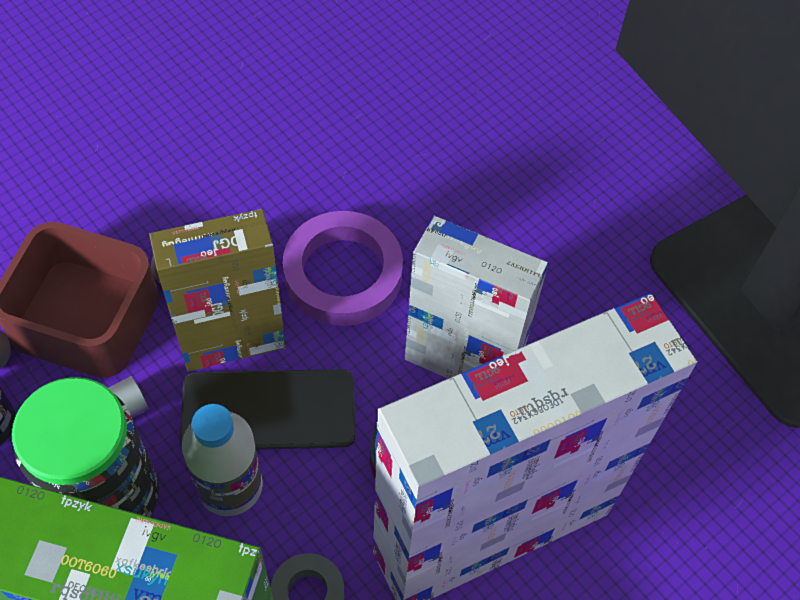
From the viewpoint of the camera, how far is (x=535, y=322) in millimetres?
1045

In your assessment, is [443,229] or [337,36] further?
[337,36]

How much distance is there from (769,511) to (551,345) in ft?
1.218

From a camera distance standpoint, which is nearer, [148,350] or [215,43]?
[148,350]

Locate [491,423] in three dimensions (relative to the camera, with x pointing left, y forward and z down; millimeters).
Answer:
(-55, 677, 74)

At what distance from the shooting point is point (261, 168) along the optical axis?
112.2 centimetres

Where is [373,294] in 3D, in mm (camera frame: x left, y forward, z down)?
(24, 1027, -5)

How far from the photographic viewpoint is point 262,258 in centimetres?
88.3

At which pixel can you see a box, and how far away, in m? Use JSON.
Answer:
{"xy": [468, 299], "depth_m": 0.883}

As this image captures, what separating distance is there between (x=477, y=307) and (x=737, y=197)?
0.378 m

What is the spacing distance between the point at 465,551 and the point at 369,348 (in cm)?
25.0

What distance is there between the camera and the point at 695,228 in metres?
1.091

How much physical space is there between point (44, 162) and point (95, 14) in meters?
0.199

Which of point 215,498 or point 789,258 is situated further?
point 789,258

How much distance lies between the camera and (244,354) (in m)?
1.011

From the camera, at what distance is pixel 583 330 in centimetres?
71.0

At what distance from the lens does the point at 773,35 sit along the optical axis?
901mm

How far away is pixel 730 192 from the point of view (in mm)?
1126
